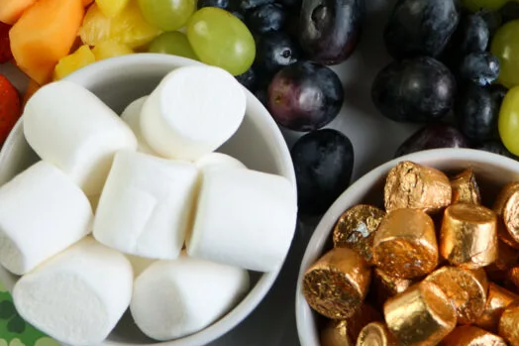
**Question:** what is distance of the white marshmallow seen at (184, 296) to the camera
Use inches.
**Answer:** 17.1 inches.

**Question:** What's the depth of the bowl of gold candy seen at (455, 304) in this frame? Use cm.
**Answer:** 43.8 centimeters.

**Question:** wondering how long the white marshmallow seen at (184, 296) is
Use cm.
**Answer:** 3.5 centimeters.

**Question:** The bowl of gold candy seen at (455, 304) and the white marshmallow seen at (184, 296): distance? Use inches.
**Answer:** 3.0 inches.

